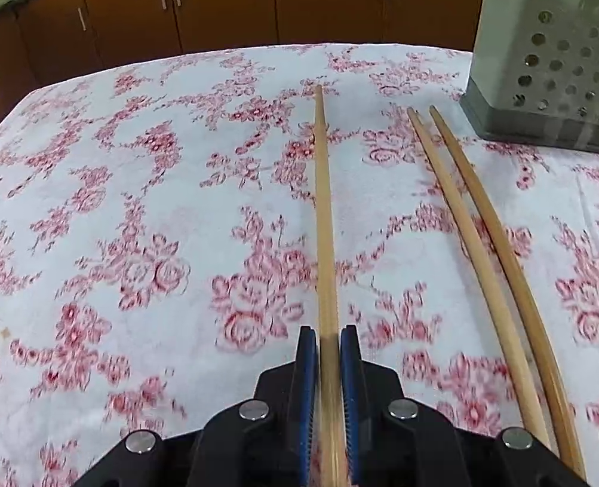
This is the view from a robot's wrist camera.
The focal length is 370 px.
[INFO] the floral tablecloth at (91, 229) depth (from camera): 175mm
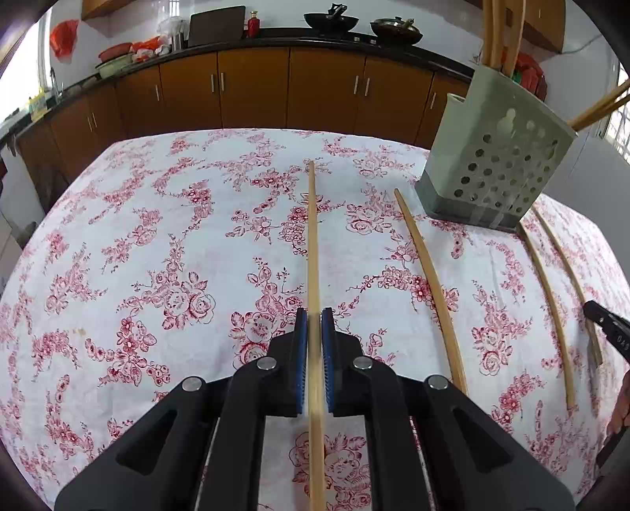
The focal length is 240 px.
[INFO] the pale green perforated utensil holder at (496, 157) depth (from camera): 143mm
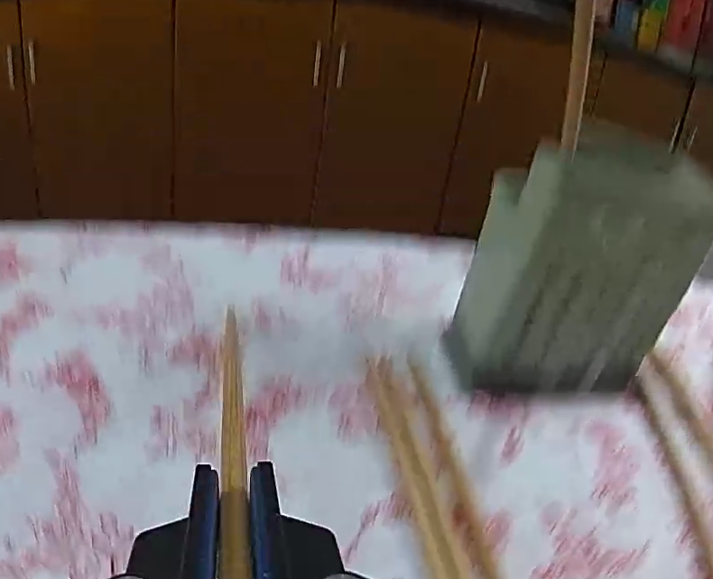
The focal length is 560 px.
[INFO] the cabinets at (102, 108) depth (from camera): 1236mm
